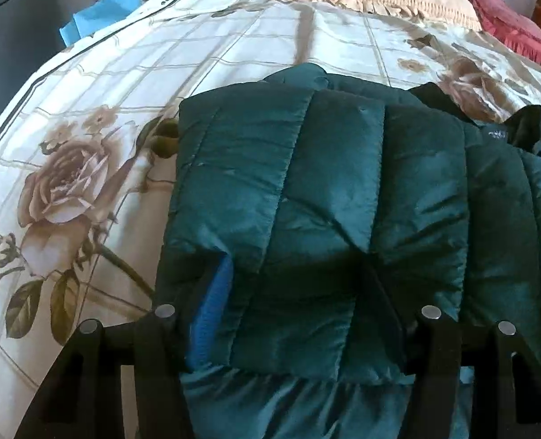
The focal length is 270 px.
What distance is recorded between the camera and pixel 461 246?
0.104 metres

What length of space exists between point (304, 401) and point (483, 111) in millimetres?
334

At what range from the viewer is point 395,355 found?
7.1 cm

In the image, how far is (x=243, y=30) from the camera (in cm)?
35.7

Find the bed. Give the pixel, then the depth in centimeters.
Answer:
(122, 50), 37.0 centimeters

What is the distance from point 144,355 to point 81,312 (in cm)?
13.5

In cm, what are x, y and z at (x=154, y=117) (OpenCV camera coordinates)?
(-12.2, -10.2, 25.2)

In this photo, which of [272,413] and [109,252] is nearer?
[272,413]

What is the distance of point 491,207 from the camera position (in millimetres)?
106

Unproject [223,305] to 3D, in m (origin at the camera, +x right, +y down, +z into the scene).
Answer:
(-0.018, 0.034, 0.102)

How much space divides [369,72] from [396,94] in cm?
10.2

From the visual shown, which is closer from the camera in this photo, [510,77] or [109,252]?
[109,252]

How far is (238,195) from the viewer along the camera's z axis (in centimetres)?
12.8

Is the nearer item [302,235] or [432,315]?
[432,315]

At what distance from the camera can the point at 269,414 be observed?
0.094m

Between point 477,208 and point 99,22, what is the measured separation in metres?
0.964

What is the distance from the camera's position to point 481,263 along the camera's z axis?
9.8 cm

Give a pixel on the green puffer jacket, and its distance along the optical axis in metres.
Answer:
(322, 192), 0.122 metres

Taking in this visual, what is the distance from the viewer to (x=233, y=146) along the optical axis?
0.140 meters
